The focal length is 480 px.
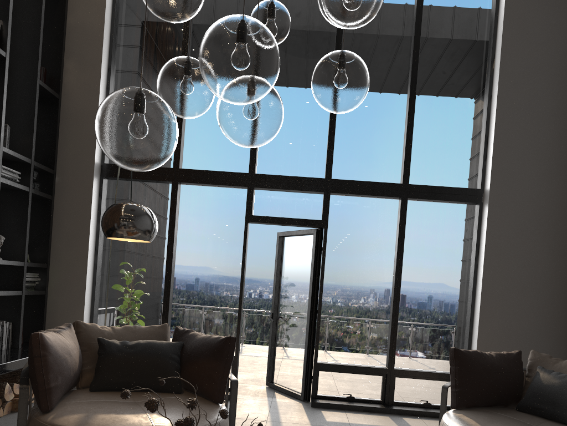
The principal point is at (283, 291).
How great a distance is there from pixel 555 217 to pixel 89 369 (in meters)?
4.80

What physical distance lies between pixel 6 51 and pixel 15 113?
0.67 m

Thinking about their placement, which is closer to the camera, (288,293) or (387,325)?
(387,325)

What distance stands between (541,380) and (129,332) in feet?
11.0

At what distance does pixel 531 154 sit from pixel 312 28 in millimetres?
2784

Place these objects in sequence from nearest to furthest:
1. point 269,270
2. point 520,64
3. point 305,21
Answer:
point 520,64, point 305,21, point 269,270

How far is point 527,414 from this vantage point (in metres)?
3.91

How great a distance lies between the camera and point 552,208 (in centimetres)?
514

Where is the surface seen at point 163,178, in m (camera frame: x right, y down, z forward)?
(-1.35, -1.27, 5.45)

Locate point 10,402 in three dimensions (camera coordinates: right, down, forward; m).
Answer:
(-2.39, 0.96, 4.24)

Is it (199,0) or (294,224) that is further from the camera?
(294,224)

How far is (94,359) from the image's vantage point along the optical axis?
3735 millimetres

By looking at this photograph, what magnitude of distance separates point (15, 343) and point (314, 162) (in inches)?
145

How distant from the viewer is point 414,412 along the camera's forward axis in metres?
5.24

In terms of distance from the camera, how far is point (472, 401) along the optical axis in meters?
3.98

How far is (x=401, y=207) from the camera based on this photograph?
211 inches

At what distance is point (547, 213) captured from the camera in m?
5.14

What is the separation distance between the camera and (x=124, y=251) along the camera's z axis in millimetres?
5585

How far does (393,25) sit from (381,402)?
4.24m

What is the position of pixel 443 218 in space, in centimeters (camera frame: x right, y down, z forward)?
(180, -82, 545)

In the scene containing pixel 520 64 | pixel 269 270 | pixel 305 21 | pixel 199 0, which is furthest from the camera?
pixel 269 270

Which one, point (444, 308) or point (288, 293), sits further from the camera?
point (288, 293)

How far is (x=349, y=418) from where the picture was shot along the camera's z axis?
16.2 feet
